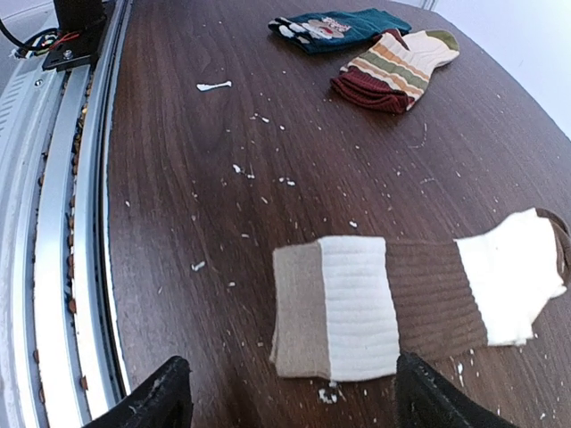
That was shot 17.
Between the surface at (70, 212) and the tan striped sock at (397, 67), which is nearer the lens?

The surface at (70, 212).

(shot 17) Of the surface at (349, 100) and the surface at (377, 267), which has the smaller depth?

The surface at (377, 267) is closest.

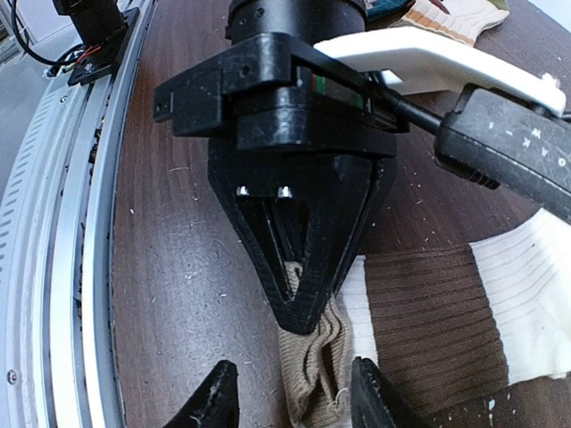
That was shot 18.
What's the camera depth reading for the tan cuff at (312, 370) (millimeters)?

That's 115 mm.

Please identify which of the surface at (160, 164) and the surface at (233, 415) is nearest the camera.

The surface at (233, 415) is closest.

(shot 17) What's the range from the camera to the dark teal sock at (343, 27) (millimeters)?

Depth: 350 mm.

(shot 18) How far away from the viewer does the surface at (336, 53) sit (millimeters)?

80 mm or so.

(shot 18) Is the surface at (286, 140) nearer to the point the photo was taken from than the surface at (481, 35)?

yes

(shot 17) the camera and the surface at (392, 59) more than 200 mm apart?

yes

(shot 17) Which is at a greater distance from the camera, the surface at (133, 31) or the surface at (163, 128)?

That's the surface at (133, 31).

